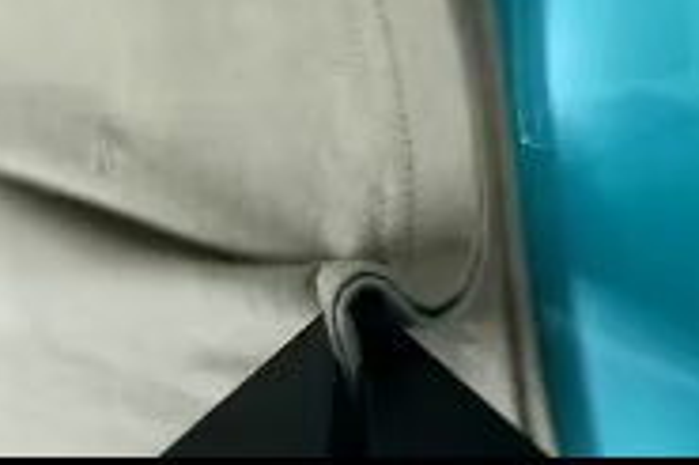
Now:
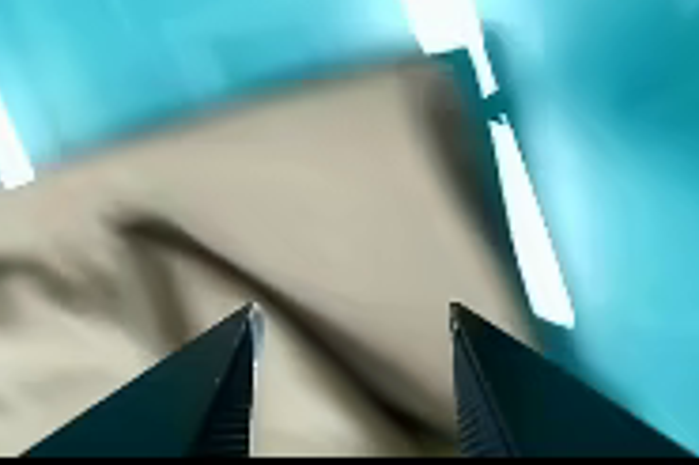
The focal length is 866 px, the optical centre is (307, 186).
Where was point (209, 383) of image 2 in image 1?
on the gripper
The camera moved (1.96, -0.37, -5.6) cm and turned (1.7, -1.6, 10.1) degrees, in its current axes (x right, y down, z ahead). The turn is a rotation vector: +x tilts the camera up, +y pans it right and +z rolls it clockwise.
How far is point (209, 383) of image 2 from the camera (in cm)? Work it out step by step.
In image 1: it moves with the camera, so can't triangulate
Estimated depth: about 13.1 cm
